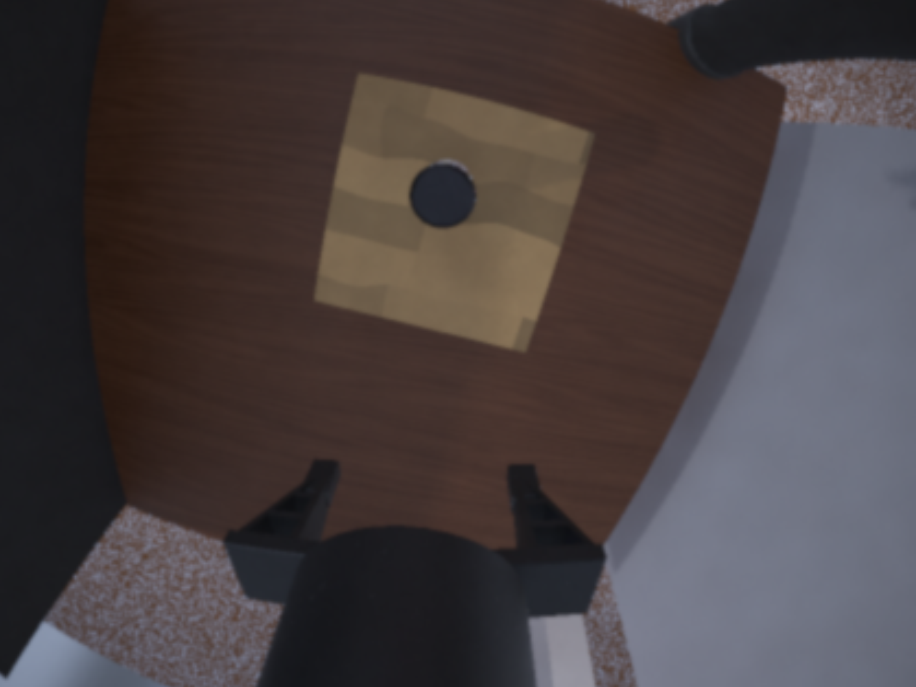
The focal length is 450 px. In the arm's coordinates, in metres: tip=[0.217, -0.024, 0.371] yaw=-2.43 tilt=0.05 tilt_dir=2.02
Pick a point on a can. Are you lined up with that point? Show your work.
Can: pixel (442, 193)
Spot straight below the gripper: (449, 245)
Gap right in the picture ≈ -0.002 m
Gap up in the picture ≈ 0.069 m
Picture right, in the arm's axes = (cos(yaw), sin(yaw)) = (cos(-2.43), sin(-2.43)) = (-0.757, -0.653)
Picture up, in the arm's axes = (-sin(yaw), cos(yaw)) = (0.653, -0.757)
Move = gap right × picture right + gap up × picture up = -0.002 × (-0.757, -0.653) + 0.069 × (0.653, -0.757) = (0.047, -0.051) m
Goal = tip + move = (0.217, -0.024) + (0.047, -0.051) = (0.264, -0.075) m
Distance to move = √(0.047² + (-0.051)²) = 0.069 m
Lined up (within 0.02 m)? 0.069 ≥ 0.02, so no
